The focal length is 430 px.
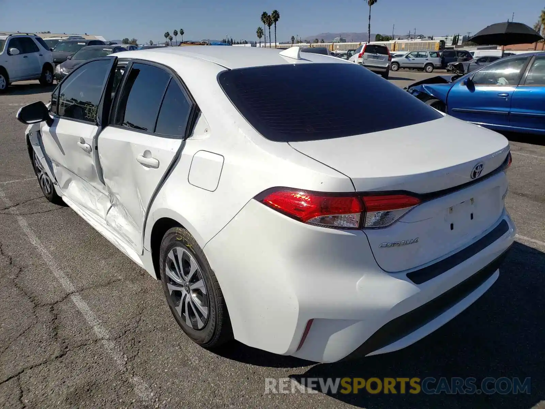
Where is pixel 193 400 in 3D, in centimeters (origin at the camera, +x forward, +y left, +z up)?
(220, 40, -100)

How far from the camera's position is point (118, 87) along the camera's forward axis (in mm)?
3180

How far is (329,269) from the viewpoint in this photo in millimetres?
1835

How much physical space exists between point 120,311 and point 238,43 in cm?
5318

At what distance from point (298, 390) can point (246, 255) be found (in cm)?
86

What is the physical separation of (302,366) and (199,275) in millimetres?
781

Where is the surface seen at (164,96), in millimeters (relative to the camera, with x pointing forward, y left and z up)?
(2734, 686, 681)

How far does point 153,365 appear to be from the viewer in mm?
2441

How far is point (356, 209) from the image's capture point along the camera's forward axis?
1787 millimetres

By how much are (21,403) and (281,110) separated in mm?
2014

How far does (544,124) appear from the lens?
6926mm

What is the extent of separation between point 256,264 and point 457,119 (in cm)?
176

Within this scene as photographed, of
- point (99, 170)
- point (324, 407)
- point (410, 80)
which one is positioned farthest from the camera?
point (410, 80)

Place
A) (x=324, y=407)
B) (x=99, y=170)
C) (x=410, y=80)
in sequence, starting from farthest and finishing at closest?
(x=410, y=80), (x=99, y=170), (x=324, y=407)

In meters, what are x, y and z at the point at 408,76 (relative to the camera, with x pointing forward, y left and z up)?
(26.12, -8.22, 7.74)

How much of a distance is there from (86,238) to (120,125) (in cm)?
148

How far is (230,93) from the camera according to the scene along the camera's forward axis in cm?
238

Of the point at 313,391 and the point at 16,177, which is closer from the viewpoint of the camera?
the point at 313,391

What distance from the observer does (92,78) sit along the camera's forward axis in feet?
11.8

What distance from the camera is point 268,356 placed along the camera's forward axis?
2.53 m

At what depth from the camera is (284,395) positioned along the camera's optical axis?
2250 mm

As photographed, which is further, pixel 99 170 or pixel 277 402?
pixel 99 170

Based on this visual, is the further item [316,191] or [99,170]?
[99,170]
